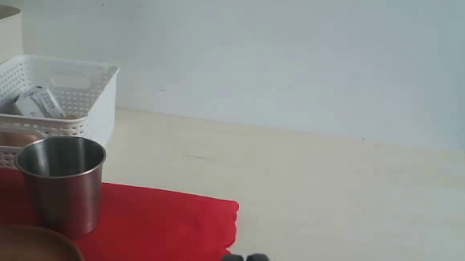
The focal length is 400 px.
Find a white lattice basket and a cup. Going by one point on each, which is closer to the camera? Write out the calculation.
White lattice basket: pixel (83, 87), depth ≈ 61.5 cm
Cup: pixel (60, 166), depth ≈ 40.9 cm
Comparison: 40.9 < 61.5
Answer: cup
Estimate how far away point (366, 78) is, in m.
0.644
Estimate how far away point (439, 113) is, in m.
0.669
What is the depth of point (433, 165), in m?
0.657
